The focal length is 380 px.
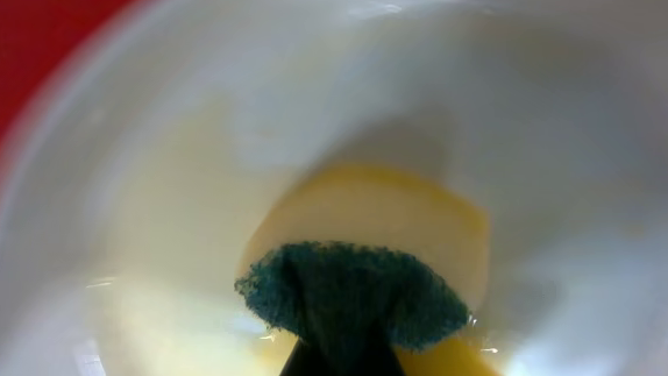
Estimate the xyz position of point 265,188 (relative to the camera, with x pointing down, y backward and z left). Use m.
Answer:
(0.000, -0.085, 0.015)

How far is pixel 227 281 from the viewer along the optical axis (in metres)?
0.093

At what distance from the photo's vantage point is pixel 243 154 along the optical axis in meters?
0.082

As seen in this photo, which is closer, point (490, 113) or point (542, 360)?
point (490, 113)

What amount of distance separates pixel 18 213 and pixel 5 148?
0.046ft

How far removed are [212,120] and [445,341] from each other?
83 mm

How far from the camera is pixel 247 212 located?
0.287 ft

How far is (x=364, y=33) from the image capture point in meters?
0.072

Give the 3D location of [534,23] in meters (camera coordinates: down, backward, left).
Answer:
(-0.033, -0.075, -0.041)

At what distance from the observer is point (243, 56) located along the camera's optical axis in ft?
0.239

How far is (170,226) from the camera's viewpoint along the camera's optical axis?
0.287 feet

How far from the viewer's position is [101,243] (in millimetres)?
87

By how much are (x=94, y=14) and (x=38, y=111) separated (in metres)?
0.023

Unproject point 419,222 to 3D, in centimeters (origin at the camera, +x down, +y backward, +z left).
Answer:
(0.8, -8.7, -2.0)

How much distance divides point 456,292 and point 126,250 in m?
0.080

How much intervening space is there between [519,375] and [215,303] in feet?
0.293

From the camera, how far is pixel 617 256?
0.313 feet

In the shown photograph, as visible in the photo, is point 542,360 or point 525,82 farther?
point 542,360

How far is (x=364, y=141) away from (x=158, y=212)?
0.049 m

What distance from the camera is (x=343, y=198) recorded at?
8.4 cm

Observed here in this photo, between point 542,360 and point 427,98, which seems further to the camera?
point 542,360
